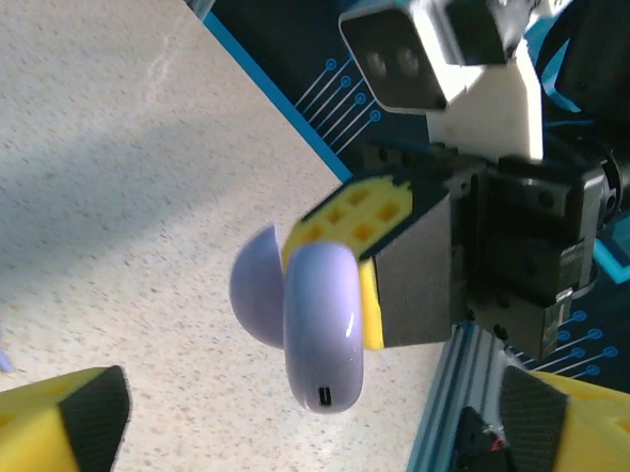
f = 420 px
Prompt: From the camera, how far is the point at (436, 139), in millimeters? Tell me briefly.
Response: The point at (436, 139) sits about 187 millimeters away.

Prompt: Not the pixel distance, the real one: how far is the point at (75, 229) from the point at (436, 139), in millimeters? Tell me briefly.
Response: Around 287 millimeters.

Prompt: How far apart are the point at (412, 210) and the point at (93, 420) in real space, point to point, in millimeters? Tell me briefly.
Response: That's roughly 106 millimeters.

Prompt: The point at (93, 420) and the point at (412, 210): which one is nearer to the camera? Tell me briefly.
Response: Looks like the point at (93, 420).

